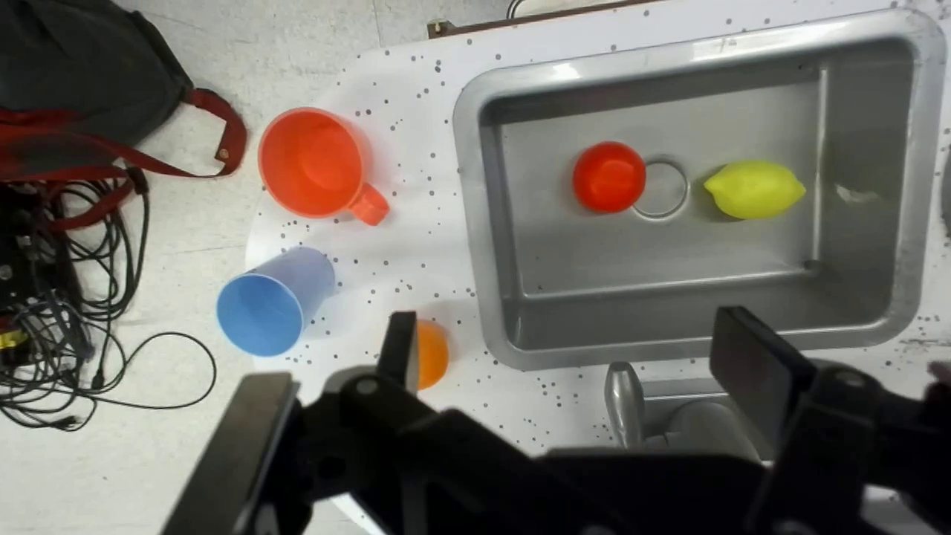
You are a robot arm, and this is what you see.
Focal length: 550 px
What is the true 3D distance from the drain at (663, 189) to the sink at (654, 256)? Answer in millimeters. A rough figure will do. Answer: 46
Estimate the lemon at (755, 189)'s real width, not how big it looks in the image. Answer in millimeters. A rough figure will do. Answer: 35
